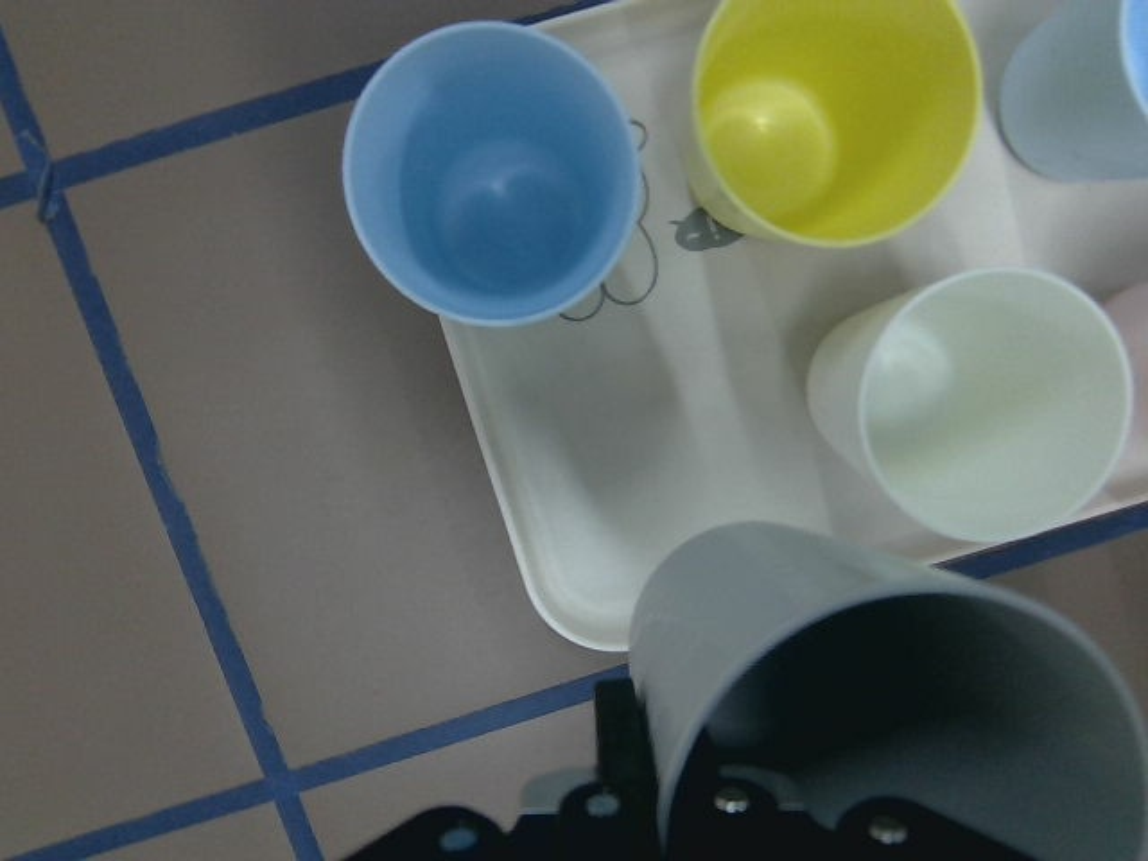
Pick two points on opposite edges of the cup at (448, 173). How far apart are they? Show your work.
True size ≈ 7.5 cm
Endpoints: (343, 173), (639, 173)
Size in pixels = 639 − 343 = 296 px
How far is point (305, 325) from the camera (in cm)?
29.8
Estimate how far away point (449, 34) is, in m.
0.21
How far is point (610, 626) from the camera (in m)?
0.32
